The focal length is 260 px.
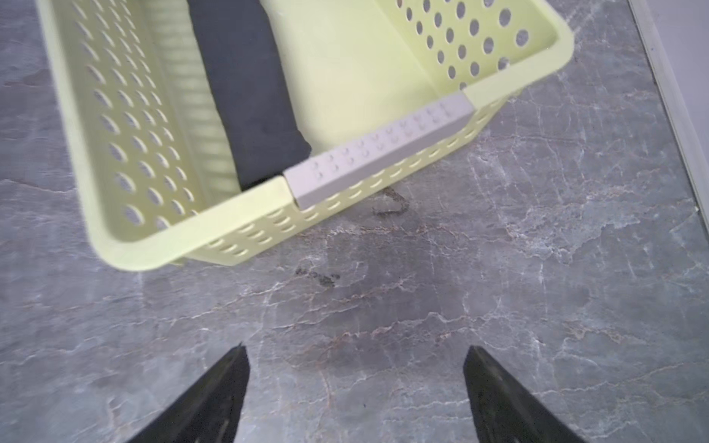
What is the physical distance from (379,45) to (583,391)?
26.5 cm

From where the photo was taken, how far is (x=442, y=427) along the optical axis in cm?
14.6

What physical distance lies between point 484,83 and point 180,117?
20.3 centimetres

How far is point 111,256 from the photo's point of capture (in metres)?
0.084

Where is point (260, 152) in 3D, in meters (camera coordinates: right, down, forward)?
(-0.058, -0.041, 0.160)

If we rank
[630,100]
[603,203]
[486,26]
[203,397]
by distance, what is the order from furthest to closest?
[630,100], [603,203], [486,26], [203,397]

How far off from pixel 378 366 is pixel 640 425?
5.97 inches

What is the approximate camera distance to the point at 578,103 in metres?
0.206

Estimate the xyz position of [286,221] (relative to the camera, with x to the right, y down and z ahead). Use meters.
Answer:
(-0.036, 0.000, 0.138)

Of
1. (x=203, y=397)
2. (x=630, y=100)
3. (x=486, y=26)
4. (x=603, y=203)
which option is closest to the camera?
(x=203, y=397)

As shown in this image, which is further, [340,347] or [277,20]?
[277,20]

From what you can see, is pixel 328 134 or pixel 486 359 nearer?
pixel 486 359

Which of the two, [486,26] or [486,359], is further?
[486,26]

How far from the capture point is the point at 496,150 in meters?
0.193

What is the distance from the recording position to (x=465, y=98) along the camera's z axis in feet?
0.338

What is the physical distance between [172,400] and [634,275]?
29.7cm

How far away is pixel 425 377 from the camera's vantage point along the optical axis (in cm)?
15.2

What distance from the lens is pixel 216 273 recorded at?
0.166 m

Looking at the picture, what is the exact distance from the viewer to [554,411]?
0.148m

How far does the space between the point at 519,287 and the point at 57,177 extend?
326 mm

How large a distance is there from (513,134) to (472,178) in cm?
5.1

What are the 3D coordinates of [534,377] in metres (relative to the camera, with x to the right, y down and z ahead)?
(0.107, 0.086, 0.153)

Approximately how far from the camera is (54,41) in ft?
0.353
